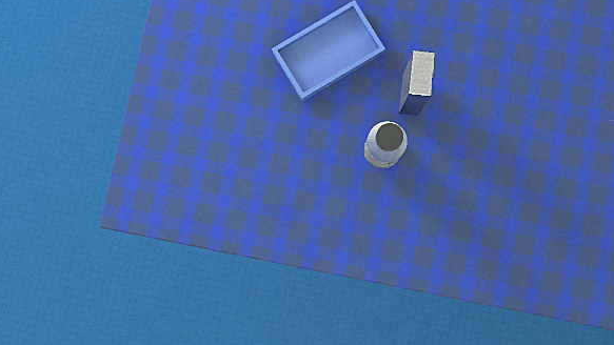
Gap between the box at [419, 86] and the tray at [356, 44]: 1.4 inches
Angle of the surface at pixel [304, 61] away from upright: 90 deg
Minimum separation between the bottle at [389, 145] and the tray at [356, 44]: 3.2 inches
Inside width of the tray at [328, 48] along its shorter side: 2.4 inches
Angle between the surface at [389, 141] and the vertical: 90 deg
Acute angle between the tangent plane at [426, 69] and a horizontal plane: 0 deg
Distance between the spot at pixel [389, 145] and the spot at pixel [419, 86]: 2.8 inches
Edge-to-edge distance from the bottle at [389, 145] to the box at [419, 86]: 1.1 inches
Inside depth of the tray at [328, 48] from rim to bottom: 0.6 inches
